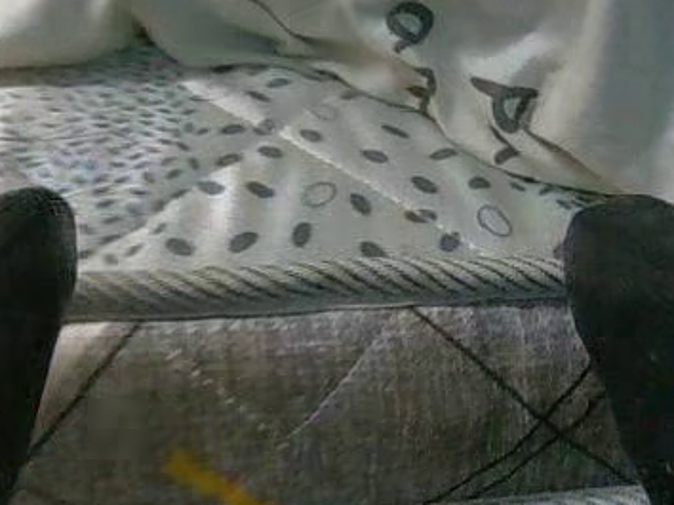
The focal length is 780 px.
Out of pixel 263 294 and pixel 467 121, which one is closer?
pixel 263 294

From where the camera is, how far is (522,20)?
21.4 centimetres

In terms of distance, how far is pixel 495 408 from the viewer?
0.709 ft

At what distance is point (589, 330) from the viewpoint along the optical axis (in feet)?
0.326

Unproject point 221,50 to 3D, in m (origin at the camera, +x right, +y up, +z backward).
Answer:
(-0.041, 0.072, -0.270)

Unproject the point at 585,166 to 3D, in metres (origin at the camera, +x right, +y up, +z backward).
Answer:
(0.071, 0.025, -0.227)

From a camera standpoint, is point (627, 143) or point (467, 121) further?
point (467, 121)

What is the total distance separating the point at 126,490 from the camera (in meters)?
0.212

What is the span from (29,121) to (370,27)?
11.6 centimetres

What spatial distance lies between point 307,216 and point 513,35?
7.8 centimetres

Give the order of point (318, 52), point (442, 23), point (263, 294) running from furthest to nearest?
point (318, 52) > point (442, 23) > point (263, 294)

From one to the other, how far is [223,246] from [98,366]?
0.046 meters

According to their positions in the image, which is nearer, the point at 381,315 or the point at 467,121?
the point at 381,315

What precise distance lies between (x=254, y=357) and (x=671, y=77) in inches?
5.02

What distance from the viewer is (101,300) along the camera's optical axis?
0.200m

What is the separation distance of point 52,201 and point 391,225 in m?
0.139

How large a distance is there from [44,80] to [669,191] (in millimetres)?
202

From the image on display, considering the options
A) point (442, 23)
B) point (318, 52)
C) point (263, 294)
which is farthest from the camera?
point (318, 52)

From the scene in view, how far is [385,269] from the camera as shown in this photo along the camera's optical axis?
0.211m

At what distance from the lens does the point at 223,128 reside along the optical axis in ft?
0.823

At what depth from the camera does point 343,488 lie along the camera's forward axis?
0.726 feet

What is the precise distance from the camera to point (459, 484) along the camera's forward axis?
0.226 meters

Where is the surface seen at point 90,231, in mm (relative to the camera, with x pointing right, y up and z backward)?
(-69, 6, -214)
